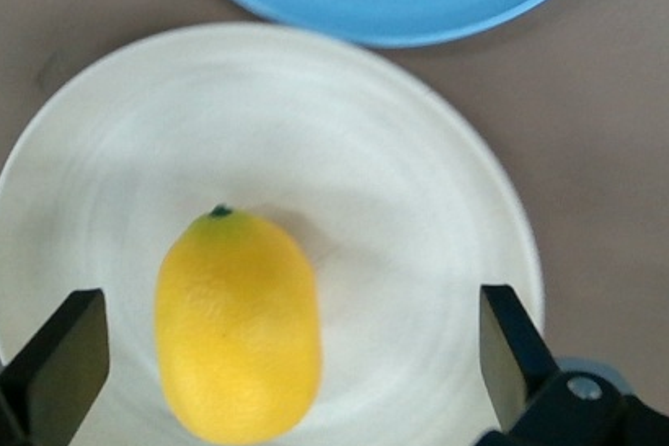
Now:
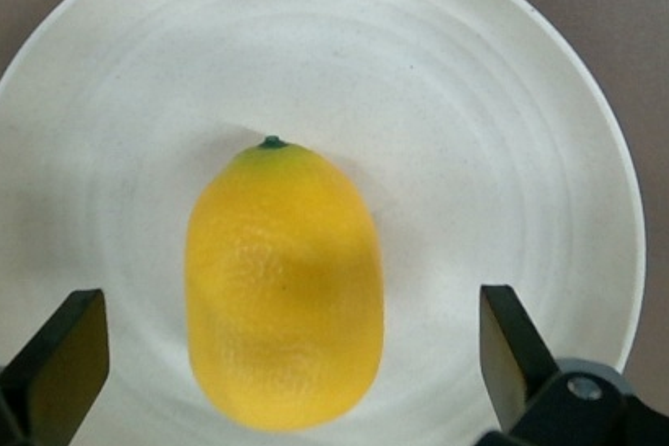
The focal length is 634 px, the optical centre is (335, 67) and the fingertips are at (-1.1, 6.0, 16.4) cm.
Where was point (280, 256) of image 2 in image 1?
[222, 308]
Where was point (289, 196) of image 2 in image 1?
[230, 259]
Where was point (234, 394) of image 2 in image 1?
[193, 417]
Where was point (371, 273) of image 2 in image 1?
[308, 314]
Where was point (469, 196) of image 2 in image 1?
[401, 239]
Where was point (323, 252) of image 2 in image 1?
[260, 302]
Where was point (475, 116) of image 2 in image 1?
[401, 173]
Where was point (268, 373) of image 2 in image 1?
[219, 401]
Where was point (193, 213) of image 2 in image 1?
[162, 267]
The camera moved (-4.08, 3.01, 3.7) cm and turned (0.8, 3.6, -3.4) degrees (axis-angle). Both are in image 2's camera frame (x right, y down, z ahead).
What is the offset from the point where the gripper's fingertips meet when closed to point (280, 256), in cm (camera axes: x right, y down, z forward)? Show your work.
Same point in image 1: (222, 308)
Lens distortion: small
Without the rotation = (222, 308) rotated by (-0.8, -3.6, 3.4) degrees = (165, 313)
Parallax in x = 165 − 280 = -115 px
Pixels from centre = 165 − 335 = -170 px
Depth = (focal length × move right − pixels from centre × move ahead) ÷ parallax = (634 × (-4.08) − (-170) × 3.7) ÷ (-115) = (-2586.72 − (-629)) ÷ (-115) = -1957.72 ÷ (-115) = 17.0 cm
Right of the camera = (x − centre x) × depth ÷ focal length = (280 − 335) × 17.0 ÷ 634 = -1.5 cm
Down from the camera = (y − centre y) × depth ÷ focal length = (256 − 67) × 17.0 ÷ 634 = 5.1 cm
Offset = (right, down, depth) − fingertips = (-1.5, 5.1, 17.0) − (-1.1, 6.0, 16.4) = (-0.4, -0.9, 0.6) cm
If I closed now, would that point be between the fingertips? maybe
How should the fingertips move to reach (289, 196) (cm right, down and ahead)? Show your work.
Same point in image 1: (230, 259)
Lens distortion: small
Without the rotation = (230, 259) rotated by (-0.8, -3.6, 3.4) degrees = (176, 263)
Parallax in x = 176 − 289 = -113 px
Pixels from centre = 176 − 335 = -159 px
Depth = (focal length × move right − pixels from centre × move ahead) ÷ parallax = (634 × (-4.08) − (-159) × 3.7) ÷ (-113) = (-2586.72 − (-588.3)) ÷ (-113) = -1998.42 ÷ (-113) = 17.7 cm
Right of the camera = (x − centre x) × depth ÷ focal length = (289 − 335) × 17.7 ÷ 634 = -1.3 cm
Down from the camera = (y − centre y) × depth ÷ focal length = (196 − 67) × 17.7 ÷ 634 = 3.6 cm
Offset = (right, down, depth) − fingertips = (-1.3, 3.6, 17.7) − (-1.1, 6.0, 16.4) = (-0.2, -2.4, 1.3) cm
If I closed now, would that point be between the fingertips? no
